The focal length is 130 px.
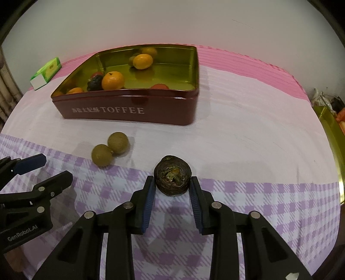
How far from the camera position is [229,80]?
0.227m

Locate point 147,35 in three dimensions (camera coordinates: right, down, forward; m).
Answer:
(-0.079, -0.359, 0.315)

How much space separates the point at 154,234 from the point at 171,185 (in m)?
0.051

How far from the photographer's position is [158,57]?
9.43 inches

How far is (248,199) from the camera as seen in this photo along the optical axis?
116mm

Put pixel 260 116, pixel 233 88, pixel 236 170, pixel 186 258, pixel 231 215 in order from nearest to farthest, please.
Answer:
1. pixel 231 215
2. pixel 186 258
3. pixel 236 170
4. pixel 260 116
5. pixel 233 88

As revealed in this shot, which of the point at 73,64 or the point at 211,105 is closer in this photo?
the point at 211,105

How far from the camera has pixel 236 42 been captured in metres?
0.284

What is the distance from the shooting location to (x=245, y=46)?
0.929ft

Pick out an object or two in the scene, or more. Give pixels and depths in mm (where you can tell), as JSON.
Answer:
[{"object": "gold metal lid", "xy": [332, 134]}, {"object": "cloth-covered table", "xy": [247, 137], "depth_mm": 155}]

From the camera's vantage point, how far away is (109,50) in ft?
0.734

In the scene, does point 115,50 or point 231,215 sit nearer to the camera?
point 231,215

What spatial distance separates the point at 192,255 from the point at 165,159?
0.319ft

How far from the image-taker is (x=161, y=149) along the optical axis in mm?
147

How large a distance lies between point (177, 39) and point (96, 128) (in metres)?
0.372

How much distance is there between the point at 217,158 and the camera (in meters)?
0.141

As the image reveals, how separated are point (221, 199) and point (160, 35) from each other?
0.459 meters

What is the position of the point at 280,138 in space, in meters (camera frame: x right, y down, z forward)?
(0.171, -0.011, 0.155)
